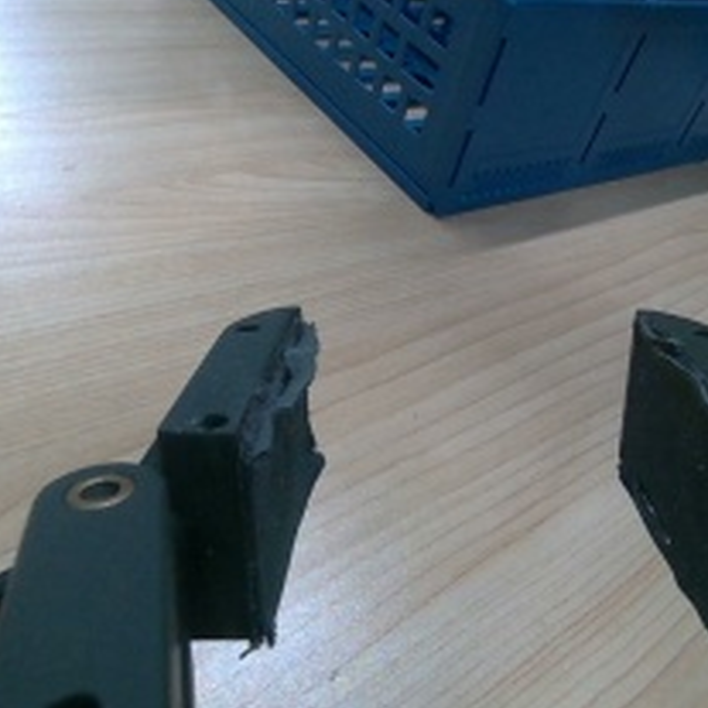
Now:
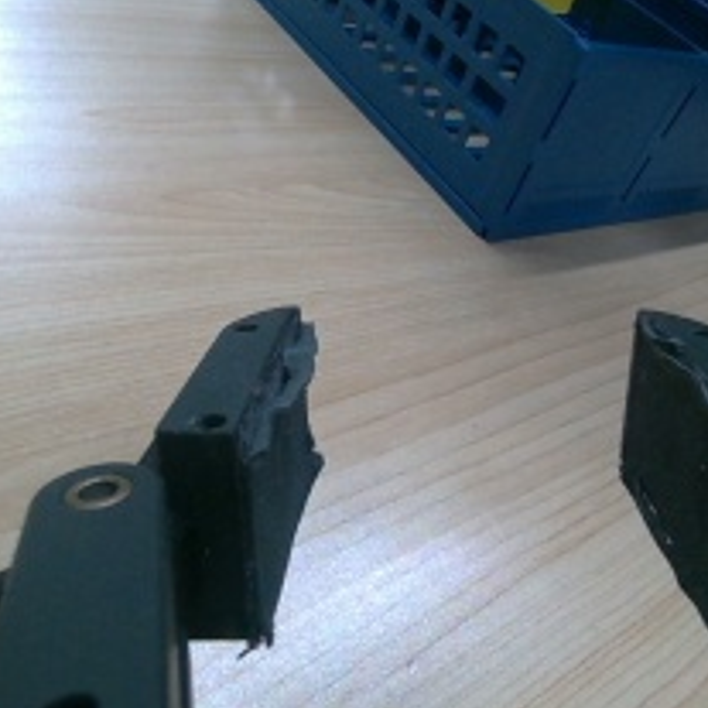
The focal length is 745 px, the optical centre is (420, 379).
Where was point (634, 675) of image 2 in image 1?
[584, 670]
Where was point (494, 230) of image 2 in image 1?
[441, 205]
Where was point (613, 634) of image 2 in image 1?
[563, 627]
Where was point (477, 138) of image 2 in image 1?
[415, 110]
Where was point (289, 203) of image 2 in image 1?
[219, 194]
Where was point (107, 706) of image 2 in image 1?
on the gripper
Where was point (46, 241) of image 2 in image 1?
out of view
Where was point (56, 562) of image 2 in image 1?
on the gripper
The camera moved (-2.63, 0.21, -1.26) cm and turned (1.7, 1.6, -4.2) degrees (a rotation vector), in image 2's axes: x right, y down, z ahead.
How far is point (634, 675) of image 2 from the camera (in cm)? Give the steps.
Same point in image 1: (584, 670)
Lens distortion: small
With the camera's turn undone = (584, 670) rotated by (-1.7, -1.6, 4.2) degrees = (542, 705)
Disparity in x = 542 - 634 = -92 px
Pixels from centre = 542 - 420 = 122 px
Depth = (focal length · move right - pixels from centre · move ahead) / disparity = (745 · (-2.63) - 122 · (-1.26)) / (-92) = (-1959.35 - (-153.72)) / (-92) = -1805.63 / (-92) = 19.6 cm
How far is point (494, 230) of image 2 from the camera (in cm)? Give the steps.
Same point in image 1: (441, 205)
Lens distortion: small
With the camera's turn undone = (441, 205) rotated by (-1.7, -1.6, 4.2) degrees = (432, 229)
Disparity in x = 432 - 494 = -62 px
Pixels from centre = 432 - 420 = 12 px
Depth = (focal length · move right - pixels from centre · move ahead) / disparity = (745 · (-2.63) - 12 · (-1.26)) / (-62) = (-1959.35 - (-15.12)) / (-62) = -1944.23 / (-62) = 31.4 cm
